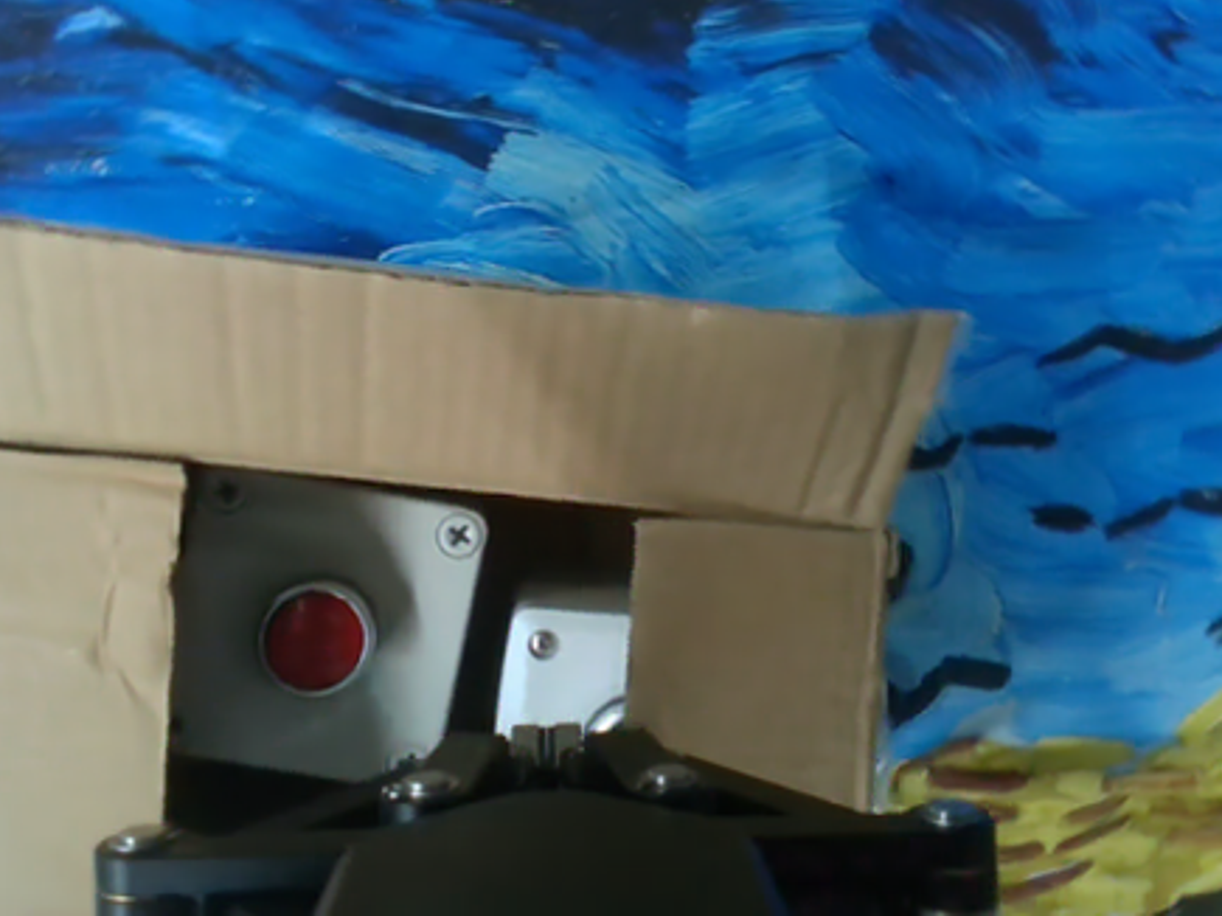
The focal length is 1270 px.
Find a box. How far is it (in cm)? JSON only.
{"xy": [133, 355], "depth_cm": 25.3}
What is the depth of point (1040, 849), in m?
0.419
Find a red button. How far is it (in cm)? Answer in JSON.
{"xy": [316, 630], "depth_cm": 31.3}
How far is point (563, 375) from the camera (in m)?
0.250
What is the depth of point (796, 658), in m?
0.260
